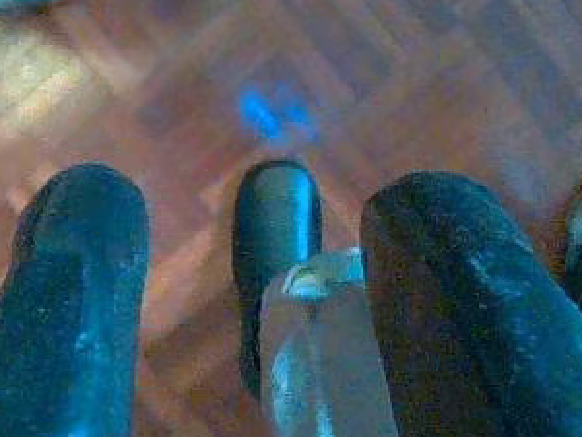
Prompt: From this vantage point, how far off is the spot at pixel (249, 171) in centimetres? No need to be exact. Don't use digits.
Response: sixty-three centimetres

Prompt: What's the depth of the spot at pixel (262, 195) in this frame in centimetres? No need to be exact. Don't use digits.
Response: sixty-one centimetres

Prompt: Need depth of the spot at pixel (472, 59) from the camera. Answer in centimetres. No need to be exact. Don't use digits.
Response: sixty-four centimetres

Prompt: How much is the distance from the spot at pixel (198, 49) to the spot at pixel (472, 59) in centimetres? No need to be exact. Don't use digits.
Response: twenty-two centimetres

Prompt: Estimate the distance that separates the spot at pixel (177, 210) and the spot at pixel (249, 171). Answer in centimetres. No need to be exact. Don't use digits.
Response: seven centimetres

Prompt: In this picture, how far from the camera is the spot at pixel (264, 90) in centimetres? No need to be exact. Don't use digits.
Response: sixty-two centimetres

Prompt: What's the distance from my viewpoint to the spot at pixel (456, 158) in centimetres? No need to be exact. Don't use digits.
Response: sixty-five centimetres

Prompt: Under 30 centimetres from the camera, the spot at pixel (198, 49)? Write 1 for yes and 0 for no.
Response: 0

